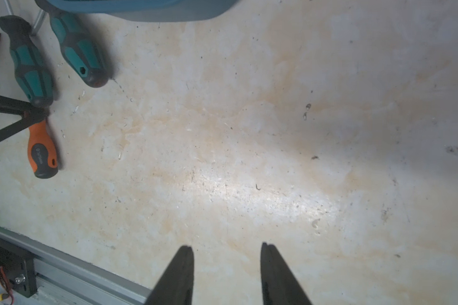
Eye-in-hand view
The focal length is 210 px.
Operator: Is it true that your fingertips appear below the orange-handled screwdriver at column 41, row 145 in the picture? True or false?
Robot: True.
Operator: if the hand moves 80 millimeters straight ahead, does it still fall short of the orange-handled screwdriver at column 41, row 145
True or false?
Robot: true
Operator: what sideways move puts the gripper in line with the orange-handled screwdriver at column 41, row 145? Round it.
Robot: Should be 9 inches to the left.
